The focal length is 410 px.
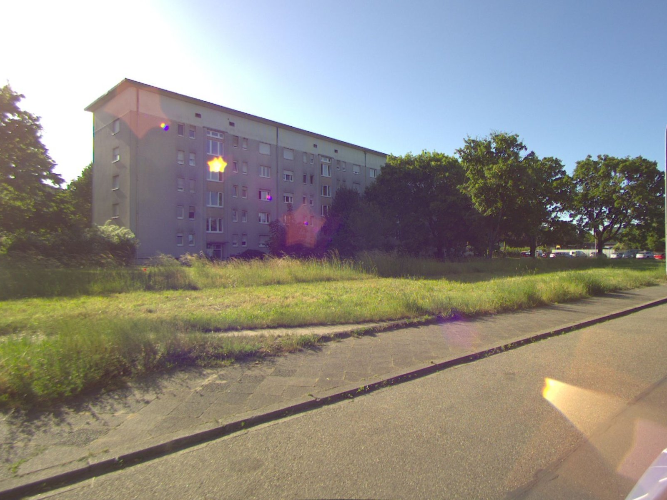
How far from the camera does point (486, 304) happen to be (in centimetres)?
975

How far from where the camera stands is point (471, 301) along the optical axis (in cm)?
956

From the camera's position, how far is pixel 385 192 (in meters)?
50.3

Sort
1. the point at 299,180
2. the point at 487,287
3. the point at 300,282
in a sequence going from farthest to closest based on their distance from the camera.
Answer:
the point at 299,180
the point at 300,282
the point at 487,287

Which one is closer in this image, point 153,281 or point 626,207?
point 153,281

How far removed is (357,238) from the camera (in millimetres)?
38148

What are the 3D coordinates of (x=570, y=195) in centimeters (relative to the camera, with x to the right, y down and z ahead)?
(3282, -720, 5621)

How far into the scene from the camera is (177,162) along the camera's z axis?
41.3 metres

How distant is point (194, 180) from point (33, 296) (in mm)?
33783

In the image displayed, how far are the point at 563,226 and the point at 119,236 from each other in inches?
2364

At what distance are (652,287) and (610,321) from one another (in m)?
8.97

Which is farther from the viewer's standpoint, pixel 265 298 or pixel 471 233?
pixel 471 233

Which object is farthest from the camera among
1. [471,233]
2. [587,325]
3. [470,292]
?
[471,233]

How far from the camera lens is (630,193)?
161ft

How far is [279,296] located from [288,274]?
5.53m

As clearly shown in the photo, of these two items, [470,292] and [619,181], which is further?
[619,181]

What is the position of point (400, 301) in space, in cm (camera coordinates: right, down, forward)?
(148, 108, 909)

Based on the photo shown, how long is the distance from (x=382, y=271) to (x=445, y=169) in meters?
30.7

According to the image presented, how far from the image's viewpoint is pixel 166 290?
11.9 m

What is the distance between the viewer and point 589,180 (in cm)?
5908

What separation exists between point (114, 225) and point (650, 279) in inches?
1541

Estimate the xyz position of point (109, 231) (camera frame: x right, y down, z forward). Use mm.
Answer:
(-19095, -1547, 35731)

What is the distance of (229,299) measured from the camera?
9.93m
